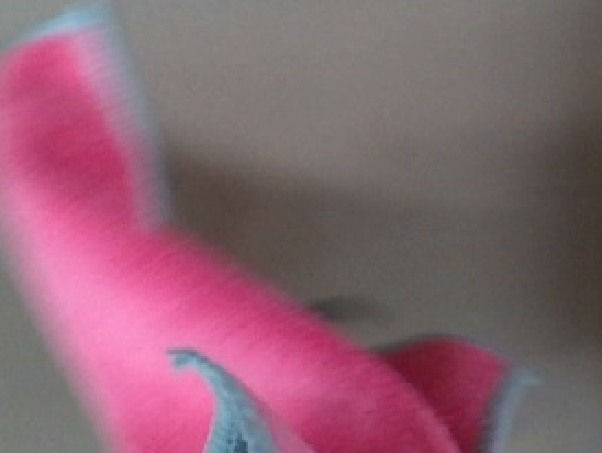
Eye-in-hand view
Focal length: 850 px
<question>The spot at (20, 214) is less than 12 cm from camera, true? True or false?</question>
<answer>False.</answer>
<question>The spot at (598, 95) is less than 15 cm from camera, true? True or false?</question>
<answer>False.</answer>
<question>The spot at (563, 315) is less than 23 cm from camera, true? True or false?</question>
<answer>False.</answer>
